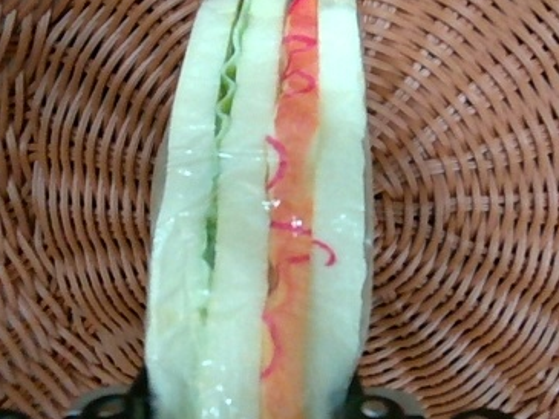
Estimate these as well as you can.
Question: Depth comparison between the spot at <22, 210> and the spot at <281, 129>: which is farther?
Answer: the spot at <22, 210>

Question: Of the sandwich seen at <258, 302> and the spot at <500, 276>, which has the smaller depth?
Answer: That's the sandwich seen at <258, 302>.

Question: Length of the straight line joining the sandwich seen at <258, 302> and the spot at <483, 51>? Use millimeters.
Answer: My estimate is 119mm.

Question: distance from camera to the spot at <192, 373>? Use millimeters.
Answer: It's roughly 122mm from the lens.

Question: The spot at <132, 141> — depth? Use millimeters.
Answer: I'd say 212mm.

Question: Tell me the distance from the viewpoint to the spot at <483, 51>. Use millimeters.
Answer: Around 189mm.

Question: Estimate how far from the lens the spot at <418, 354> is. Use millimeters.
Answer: It's 224mm away.

